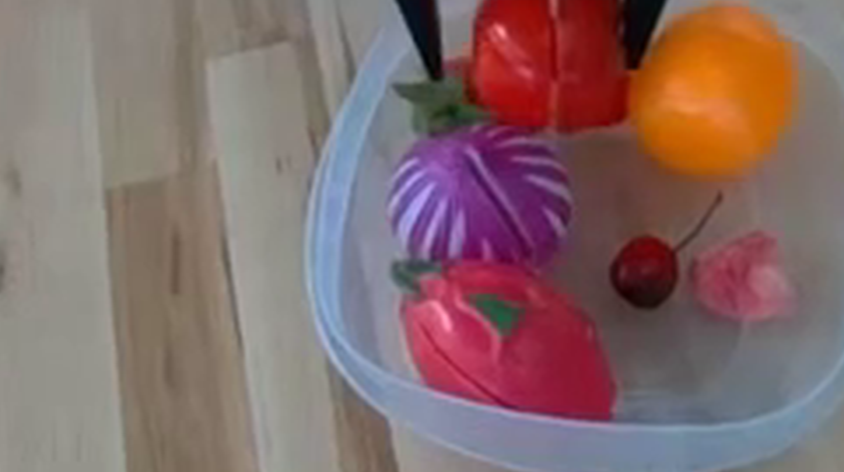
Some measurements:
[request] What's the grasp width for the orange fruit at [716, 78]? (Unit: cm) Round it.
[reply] roughly 5 centimeters
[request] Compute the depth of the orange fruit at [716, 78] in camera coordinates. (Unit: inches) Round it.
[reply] Close to 14 inches.
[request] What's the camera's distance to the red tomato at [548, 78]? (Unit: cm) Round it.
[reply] The red tomato at [548, 78] sits about 36 centimeters away.
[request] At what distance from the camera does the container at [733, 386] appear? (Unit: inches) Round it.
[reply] 14 inches or so.
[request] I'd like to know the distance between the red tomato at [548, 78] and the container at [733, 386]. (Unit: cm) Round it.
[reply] About 11 centimeters.
